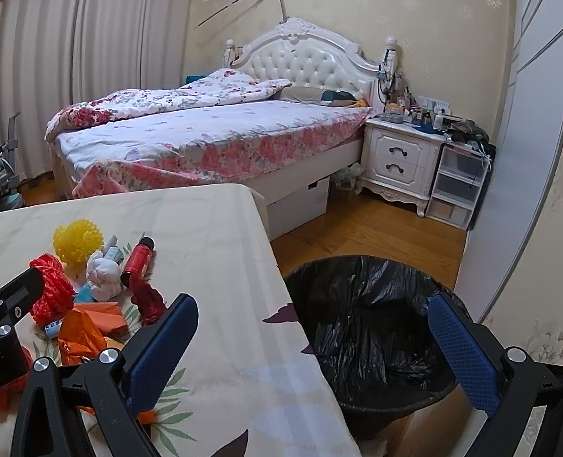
What's the camera depth reading for the spot at (89, 112)?
Options: 203.5 centimetres | 56.6 centimetres | 107.3 centimetres
107.3 centimetres
Tell which is farther away: the spot at (223, 243) or the spot at (158, 62).
Options: the spot at (223, 243) | the spot at (158, 62)
the spot at (158, 62)
What's the range from the camera to the spot at (369, 323)?
Options: 39.0 centimetres | 20.2 centimetres | 10.4 centimetres
39.0 centimetres
How far into the scene is the spot at (425, 232), counting from the camera?
Options: 155.3 centimetres | 324.5 centimetres
155.3 centimetres
Could you estimate how far the spot at (522, 98) is from the camera?
Options: 29.8 centimetres | 60.2 centimetres
60.2 centimetres
From the camera, how far is the spot at (262, 46)?
Options: 155.5 centimetres | 69.3 centimetres | 233.0 centimetres | 103.8 centimetres
233.0 centimetres
